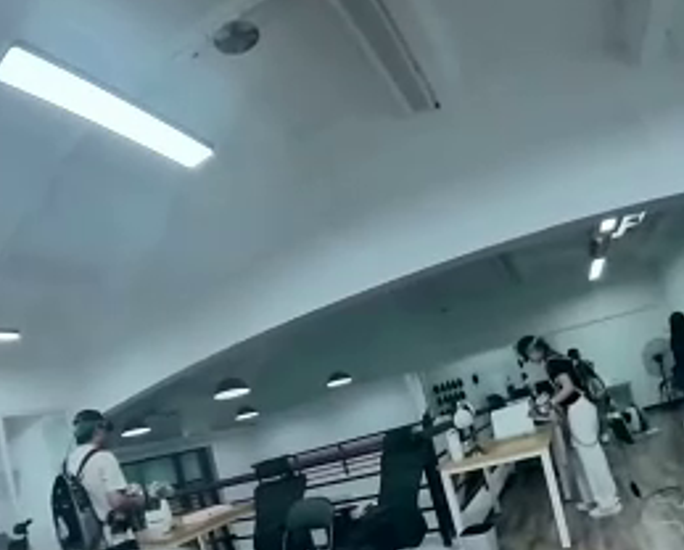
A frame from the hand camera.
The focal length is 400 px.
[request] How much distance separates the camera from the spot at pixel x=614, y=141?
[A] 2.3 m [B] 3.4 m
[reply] A
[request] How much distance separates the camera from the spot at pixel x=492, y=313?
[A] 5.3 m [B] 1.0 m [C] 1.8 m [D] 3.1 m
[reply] A
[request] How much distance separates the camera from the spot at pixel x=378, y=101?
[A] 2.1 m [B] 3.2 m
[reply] B
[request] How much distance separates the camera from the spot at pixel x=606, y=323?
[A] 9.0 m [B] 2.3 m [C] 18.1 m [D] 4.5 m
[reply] D
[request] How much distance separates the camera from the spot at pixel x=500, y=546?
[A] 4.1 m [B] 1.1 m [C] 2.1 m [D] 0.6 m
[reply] C
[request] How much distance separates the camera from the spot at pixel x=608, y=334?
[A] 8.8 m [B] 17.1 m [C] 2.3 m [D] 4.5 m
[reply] D
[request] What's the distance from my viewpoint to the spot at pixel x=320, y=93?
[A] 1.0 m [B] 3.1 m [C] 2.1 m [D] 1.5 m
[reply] B
